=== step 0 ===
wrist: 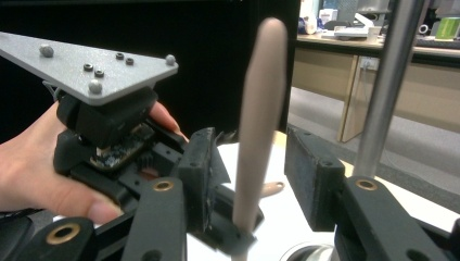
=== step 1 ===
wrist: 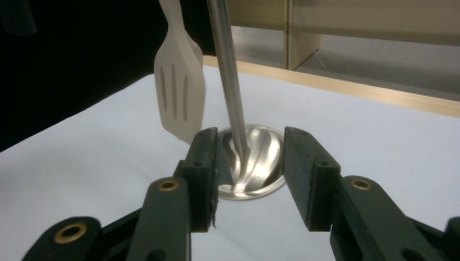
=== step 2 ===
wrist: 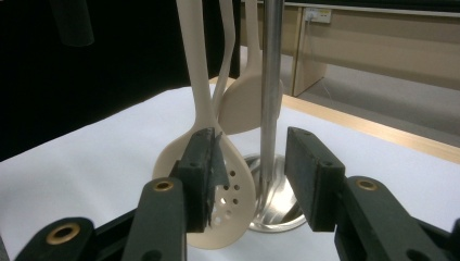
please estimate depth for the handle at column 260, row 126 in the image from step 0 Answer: 10.7 centimeters
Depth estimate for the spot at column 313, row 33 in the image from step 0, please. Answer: 189.8 centimeters
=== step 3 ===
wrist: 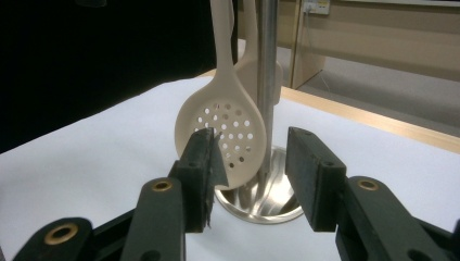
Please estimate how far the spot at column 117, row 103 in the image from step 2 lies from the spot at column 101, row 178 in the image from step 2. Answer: 28.2 centimeters
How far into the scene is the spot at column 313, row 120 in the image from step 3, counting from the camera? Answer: 46.2 centimeters
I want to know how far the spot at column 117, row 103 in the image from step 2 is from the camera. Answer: 59.5 centimeters
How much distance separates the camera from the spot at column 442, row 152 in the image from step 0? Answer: 167.7 centimeters
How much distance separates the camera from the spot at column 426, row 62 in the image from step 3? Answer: 128.9 centimeters
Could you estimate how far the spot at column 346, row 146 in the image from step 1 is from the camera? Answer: 33.7 centimeters
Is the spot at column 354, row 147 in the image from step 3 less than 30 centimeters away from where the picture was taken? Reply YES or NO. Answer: NO
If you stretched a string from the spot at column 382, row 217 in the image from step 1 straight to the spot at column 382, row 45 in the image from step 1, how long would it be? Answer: 252.0 centimeters
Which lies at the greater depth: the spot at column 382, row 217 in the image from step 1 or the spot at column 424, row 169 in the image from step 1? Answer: the spot at column 424, row 169 in the image from step 1
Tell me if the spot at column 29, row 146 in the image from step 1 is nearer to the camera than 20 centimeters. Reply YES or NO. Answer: NO
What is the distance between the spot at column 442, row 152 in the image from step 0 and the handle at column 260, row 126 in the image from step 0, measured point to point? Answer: 218.3 centimeters
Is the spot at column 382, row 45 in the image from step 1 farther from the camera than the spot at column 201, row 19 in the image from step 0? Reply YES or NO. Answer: YES
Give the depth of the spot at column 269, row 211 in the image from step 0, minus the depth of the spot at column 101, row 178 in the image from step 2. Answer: 5.9 centimeters
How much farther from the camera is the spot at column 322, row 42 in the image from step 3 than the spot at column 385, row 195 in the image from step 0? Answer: 148.8 centimeters
